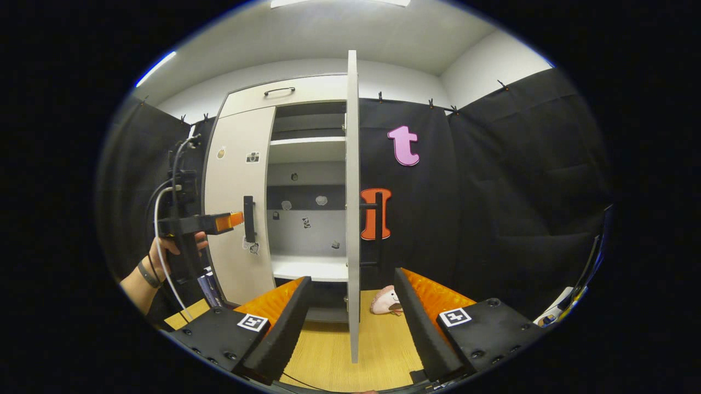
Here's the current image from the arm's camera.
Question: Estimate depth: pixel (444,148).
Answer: approx. 452mm

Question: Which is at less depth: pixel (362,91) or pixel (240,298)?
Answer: pixel (240,298)

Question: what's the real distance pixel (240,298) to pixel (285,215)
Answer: approx. 245mm

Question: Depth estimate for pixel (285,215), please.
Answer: approx. 398mm

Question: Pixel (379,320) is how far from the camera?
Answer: approx. 305mm

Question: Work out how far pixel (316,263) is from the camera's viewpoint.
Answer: approx. 326mm

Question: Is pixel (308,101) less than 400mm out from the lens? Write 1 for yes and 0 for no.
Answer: 1

